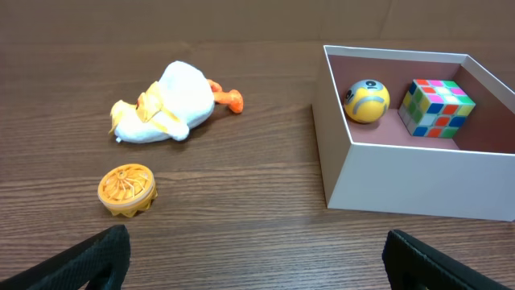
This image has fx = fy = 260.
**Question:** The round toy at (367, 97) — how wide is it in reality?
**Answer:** 5.7 cm wide.

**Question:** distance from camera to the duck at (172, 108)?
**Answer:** 30.2 cm from the camera.

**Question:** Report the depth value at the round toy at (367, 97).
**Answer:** Roughly 33.4 cm.

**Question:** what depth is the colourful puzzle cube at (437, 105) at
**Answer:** About 32.1 cm.

